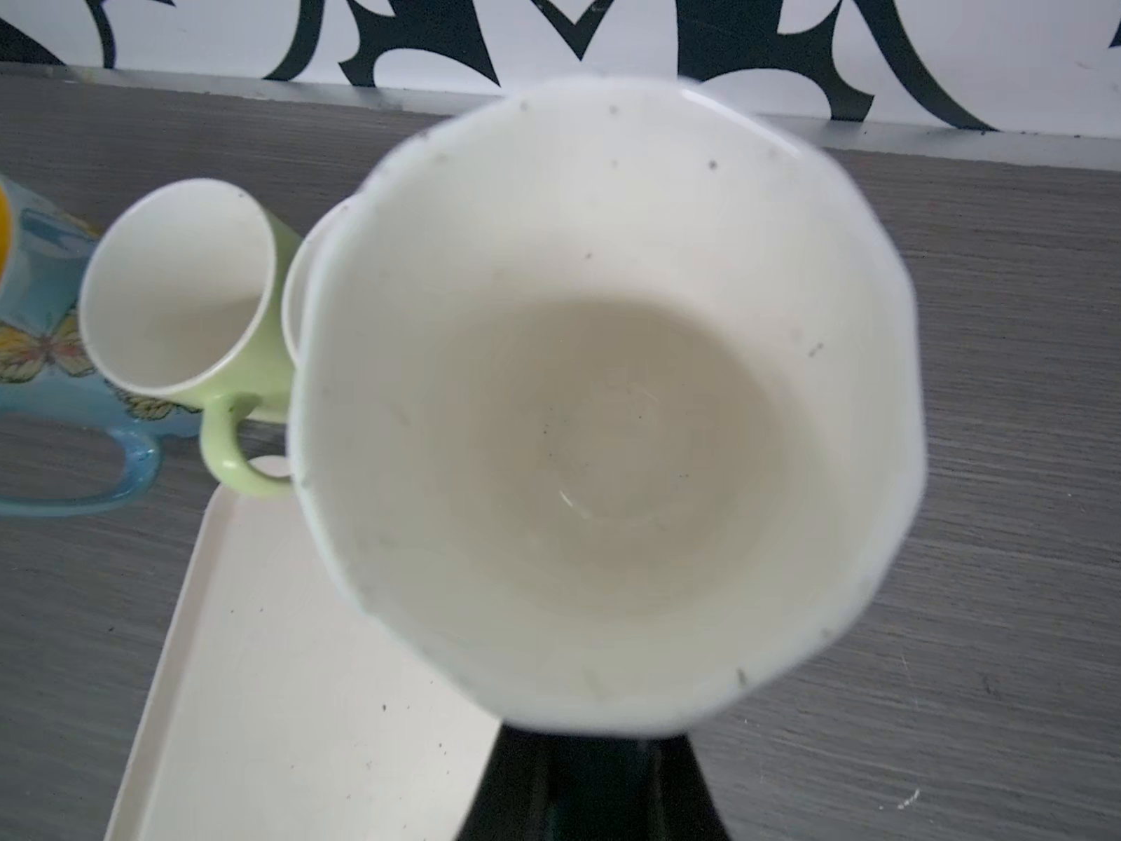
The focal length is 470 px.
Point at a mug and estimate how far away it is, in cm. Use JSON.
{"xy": [183, 284], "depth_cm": 20.9}
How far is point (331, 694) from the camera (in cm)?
24.4
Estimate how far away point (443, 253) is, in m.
0.07
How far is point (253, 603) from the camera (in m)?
0.26
